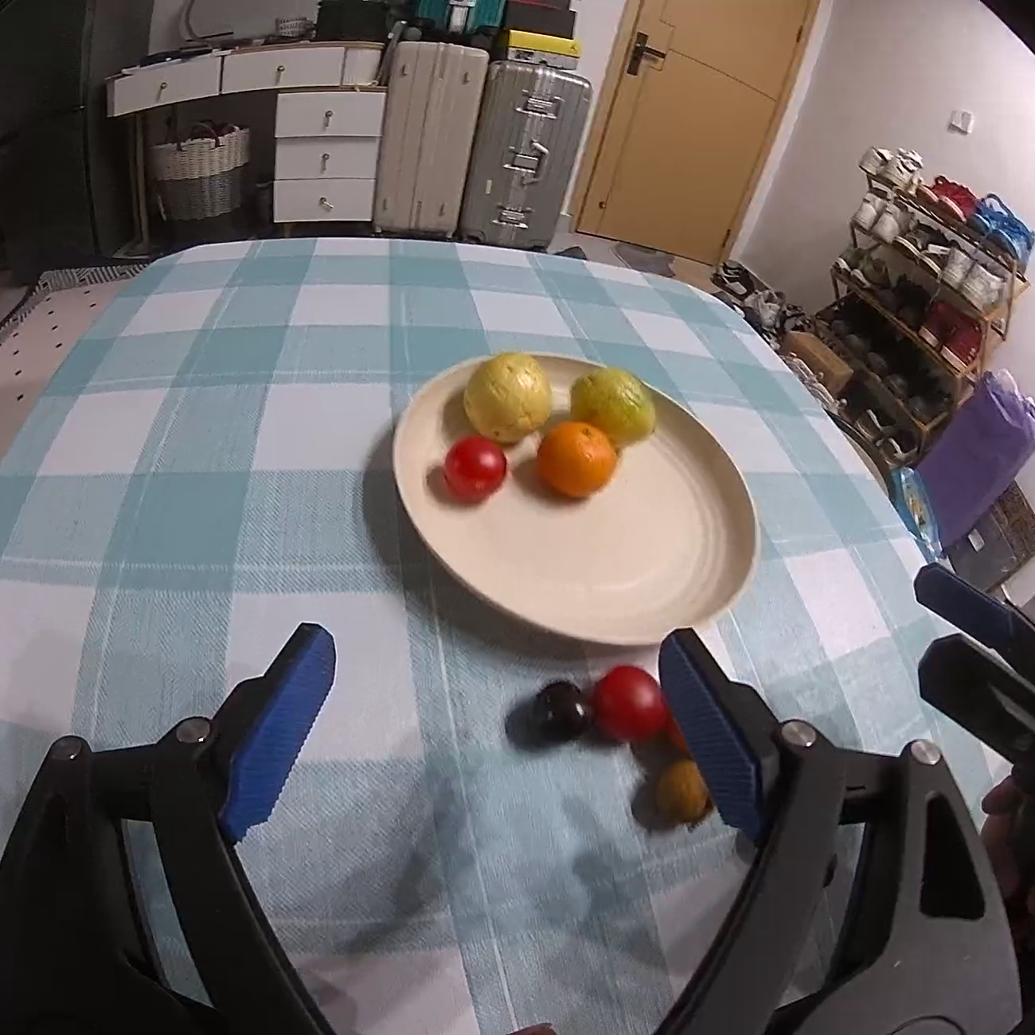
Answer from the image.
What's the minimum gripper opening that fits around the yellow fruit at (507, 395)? 48mm, roughly.
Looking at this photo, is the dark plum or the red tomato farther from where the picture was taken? The red tomato is deeper.
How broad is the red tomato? Approximately 31mm.
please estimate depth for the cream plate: It's about 234mm away.
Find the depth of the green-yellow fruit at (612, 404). About 256mm from the camera.
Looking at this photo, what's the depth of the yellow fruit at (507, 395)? Around 244mm.
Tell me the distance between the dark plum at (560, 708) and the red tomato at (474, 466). Around 114mm, point to point.
